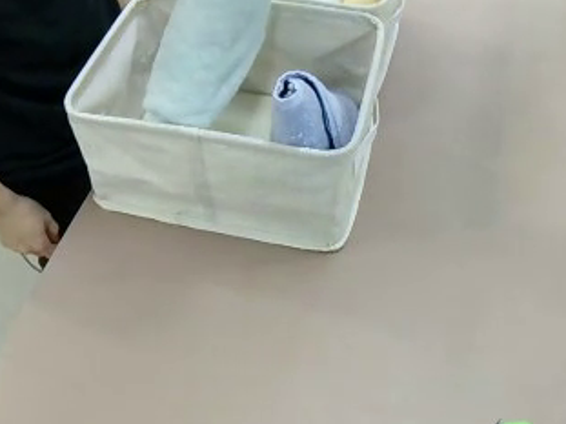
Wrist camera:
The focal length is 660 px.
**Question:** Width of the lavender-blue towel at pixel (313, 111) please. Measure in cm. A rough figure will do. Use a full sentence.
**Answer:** Measured across, the lavender-blue towel at pixel (313, 111) comes to 6 centimetres.

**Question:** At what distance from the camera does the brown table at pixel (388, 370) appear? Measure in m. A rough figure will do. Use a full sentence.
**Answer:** Seen from the camera, the brown table at pixel (388, 370) lies at a depth of 0.59 metres.

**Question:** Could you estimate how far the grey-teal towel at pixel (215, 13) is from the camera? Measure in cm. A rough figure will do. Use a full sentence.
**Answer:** From the viewpoint of this photo, the grey-teal towel at pixel (215, 13) is 55 centimetres away.

